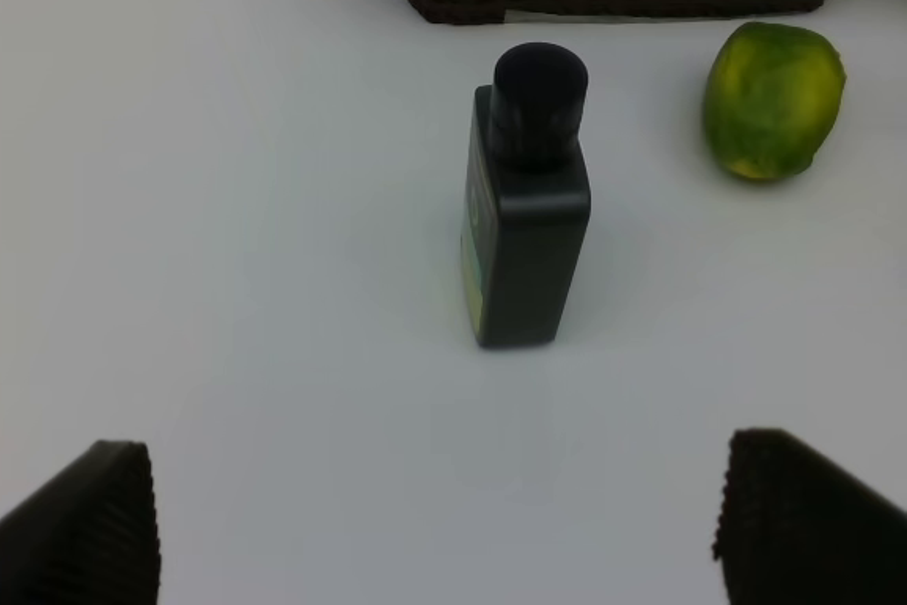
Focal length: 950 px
(1) lateral delta fingertips to the pump bottle located at <527, 228>
Options: left by 3.9 centimeters | right by 3.9 centimeters
Solution: right by 3.9 centimeters
(2) How far forward must the end effector still travel before its fingertips come level with the green fruit located at <772, 101>?
Options: 58.7 centimeters | 107.8 centimeters | 32.0 centimeters
Solution: 32.0 centimeters
(3) How far apart sideways are the gripper tips and the green fruit located at <772, 101>, and in what direction?
Options: left by 16.1 centimeters | right by 16.1 centimeters
Solution: right by 16.1 centimeters
(4) How much does the wrist need to advance for the fingertips to be even with the pump bottle located at <527, 228>?
Options: 21.0 centimeters | 35.5 centimeters
Solution: 21.0 centimeters
